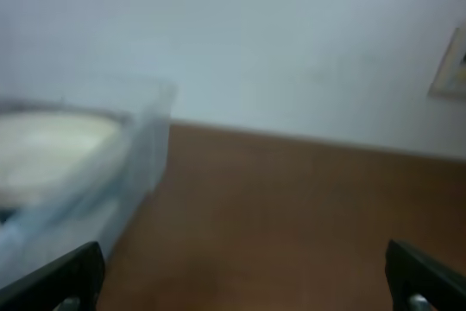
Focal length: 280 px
**Looking at the gripper, is the container @ (137, 173) off to its left or its right?**
left

**How much farther forward along the tool axis is the container @ (137, 173) than the fingertips?**
roughly 236mm

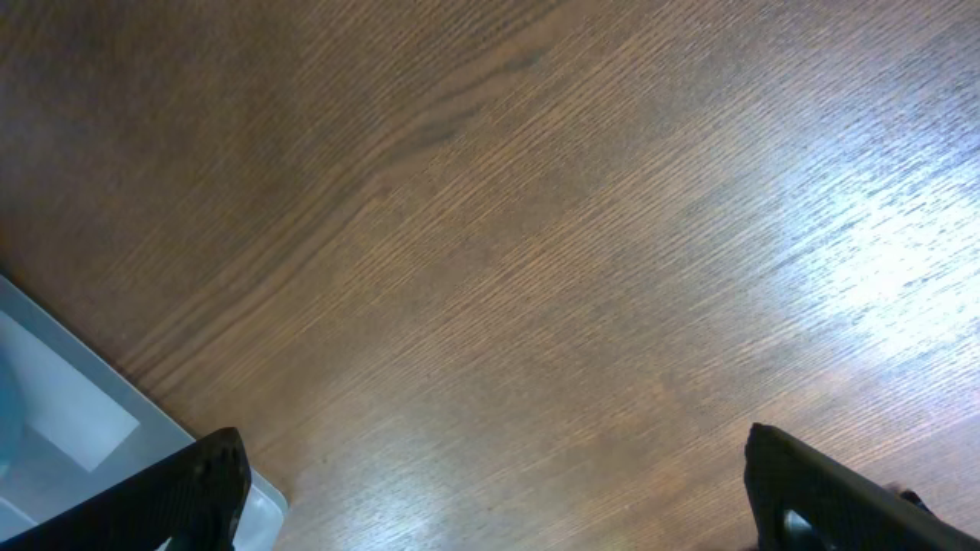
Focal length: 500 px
**Looking at the gripper, is the container @ (69, 414) off to its left or its right?**
left

**How much farther forward along the tool axis is the container @ (69, 414) than the fingertips?**
roughly 185mm

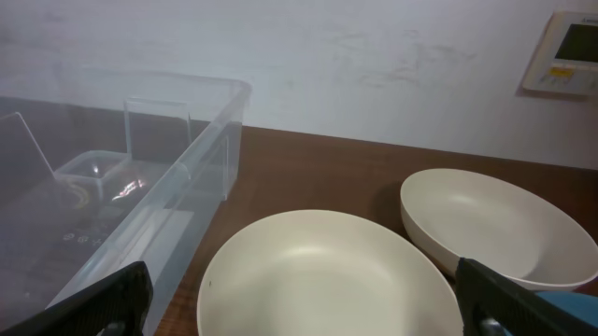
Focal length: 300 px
**Looking at the gripper, is the cream bowl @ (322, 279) off to its left or its right?**
right

**How much farther forward along the tool axis is the cream bowl than the fingertips?**
roughly 160mm

